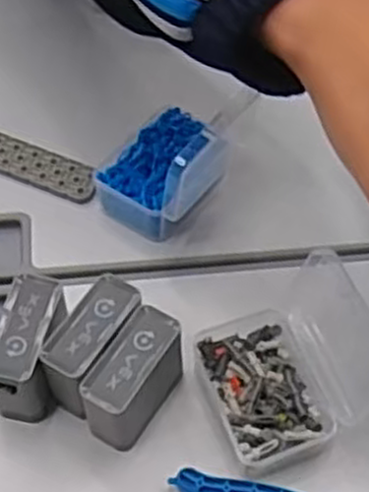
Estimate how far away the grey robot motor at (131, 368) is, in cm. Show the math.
Edges: (176, 320), (94, 436)
True size ≈ 6.9 cm
Size in the image = √((176 - 94)² + (436 - 320)²) = 142 px
Focal length ≈ 770 px
Depth = focal length · true size / size in the image = 770 · 6.9 / 142 = 37.4 cm
